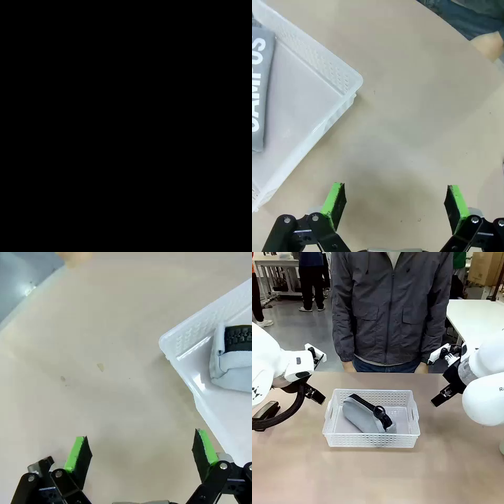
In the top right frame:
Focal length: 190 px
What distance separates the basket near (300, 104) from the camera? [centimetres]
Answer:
~25 centimetres
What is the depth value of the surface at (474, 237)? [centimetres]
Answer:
~8 centimetres
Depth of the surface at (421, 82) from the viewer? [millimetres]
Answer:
~278 millimetres
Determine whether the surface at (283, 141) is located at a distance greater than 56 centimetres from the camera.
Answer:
no
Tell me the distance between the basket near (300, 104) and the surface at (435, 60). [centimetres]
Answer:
~22 centimetres
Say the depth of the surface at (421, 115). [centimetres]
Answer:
~27 centimetres
